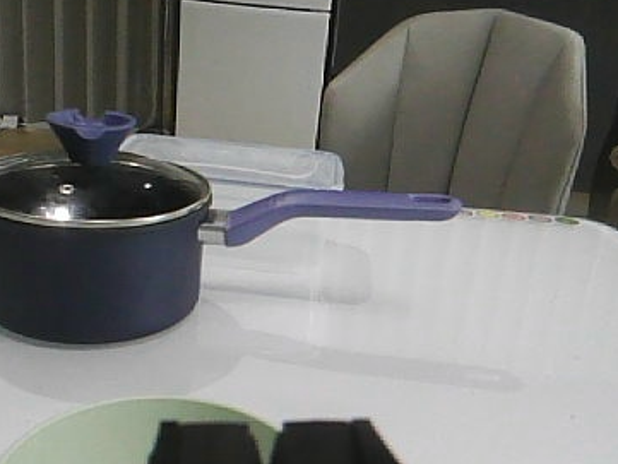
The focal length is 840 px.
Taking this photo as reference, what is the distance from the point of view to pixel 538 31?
5.021ft

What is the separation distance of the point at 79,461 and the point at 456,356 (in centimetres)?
30.5

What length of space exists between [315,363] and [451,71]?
3.680 ft

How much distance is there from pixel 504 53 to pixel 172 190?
1.076m

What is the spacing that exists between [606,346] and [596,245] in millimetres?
245

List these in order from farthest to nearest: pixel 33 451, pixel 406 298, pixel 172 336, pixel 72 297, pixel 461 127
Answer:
pixel 461 127, pixel 406 298, pixel 172 336, pixel 72 297, pixel 33 451

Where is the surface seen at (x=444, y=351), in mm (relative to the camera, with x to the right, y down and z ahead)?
(96, 86, 609)

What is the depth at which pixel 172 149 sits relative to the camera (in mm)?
777

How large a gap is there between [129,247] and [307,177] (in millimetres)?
231

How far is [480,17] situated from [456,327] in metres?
1.069

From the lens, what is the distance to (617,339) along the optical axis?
663 millimetres

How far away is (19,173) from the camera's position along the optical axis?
61.6cm

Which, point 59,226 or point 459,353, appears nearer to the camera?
point 59,226

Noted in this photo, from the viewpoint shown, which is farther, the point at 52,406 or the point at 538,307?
the point at 538,307

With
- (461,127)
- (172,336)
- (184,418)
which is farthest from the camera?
(461,127)

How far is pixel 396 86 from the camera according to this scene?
1.602 metres

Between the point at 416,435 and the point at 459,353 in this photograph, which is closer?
the point at 416,435

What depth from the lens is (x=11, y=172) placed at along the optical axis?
61.4 centimetres

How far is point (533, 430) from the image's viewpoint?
524mm

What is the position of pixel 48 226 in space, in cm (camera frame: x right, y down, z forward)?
(-16.3, -0.3, 51.9)

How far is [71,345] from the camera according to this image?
55.8 centimetres

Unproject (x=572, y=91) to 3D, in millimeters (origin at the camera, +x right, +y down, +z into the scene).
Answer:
(436, -232, 1451)

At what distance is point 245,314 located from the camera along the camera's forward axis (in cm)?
63.4
